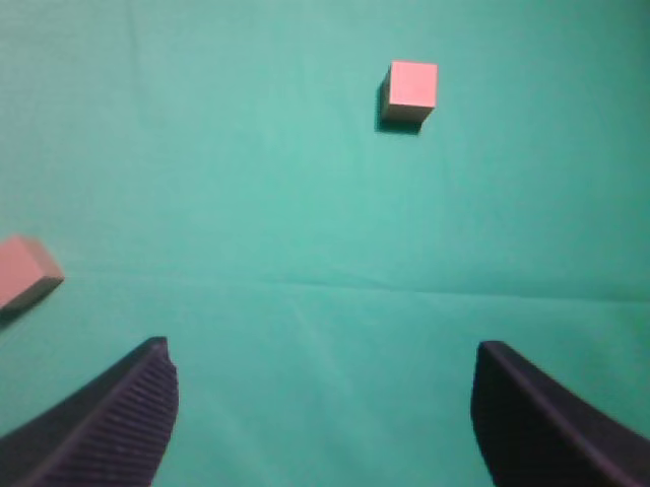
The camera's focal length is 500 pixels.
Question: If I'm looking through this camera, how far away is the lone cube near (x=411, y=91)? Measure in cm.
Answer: 33.1 centimeters

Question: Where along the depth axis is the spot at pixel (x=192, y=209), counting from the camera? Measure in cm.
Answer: 33.1 centimeters

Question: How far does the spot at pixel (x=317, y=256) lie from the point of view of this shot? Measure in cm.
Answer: 33.5 centimeters

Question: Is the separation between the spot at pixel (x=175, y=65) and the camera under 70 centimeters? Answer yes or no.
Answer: yes

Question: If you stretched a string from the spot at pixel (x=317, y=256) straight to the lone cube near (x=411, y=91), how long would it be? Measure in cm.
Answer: 12.6 centimeters

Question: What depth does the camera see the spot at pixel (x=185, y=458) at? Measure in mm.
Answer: 309 millimeters

